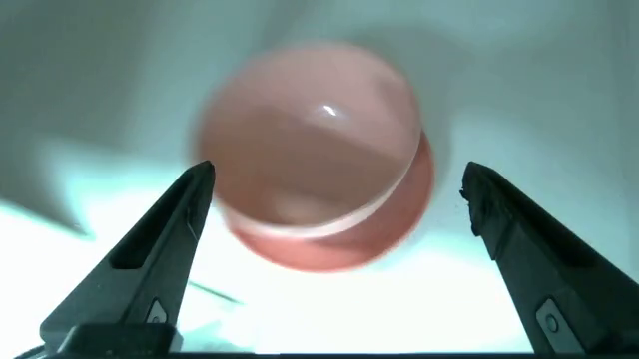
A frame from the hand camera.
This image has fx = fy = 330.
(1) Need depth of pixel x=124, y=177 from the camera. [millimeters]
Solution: about 290 millimeters
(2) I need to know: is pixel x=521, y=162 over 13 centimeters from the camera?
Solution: yes
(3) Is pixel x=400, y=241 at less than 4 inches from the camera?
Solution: no
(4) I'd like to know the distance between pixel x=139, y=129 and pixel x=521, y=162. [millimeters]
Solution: about 336 millimeters
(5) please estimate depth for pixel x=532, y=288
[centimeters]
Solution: about 8.3 centimeters
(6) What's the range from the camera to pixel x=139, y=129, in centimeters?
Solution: about 31.3 centimeters
